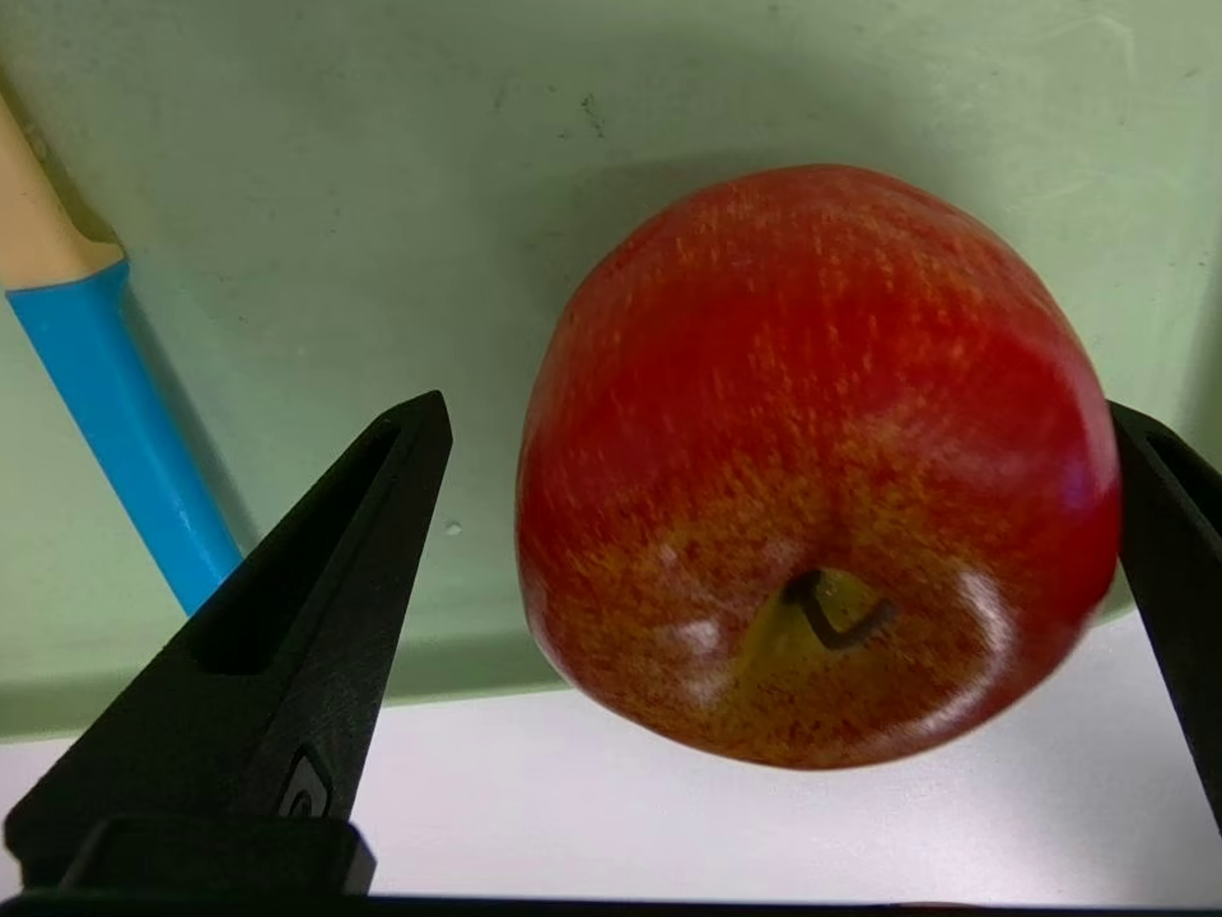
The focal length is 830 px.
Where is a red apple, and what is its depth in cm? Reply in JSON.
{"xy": [814, 470], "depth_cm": 8.0}
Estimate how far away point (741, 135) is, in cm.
12.7
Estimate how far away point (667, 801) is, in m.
0.234
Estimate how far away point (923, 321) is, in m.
0.081
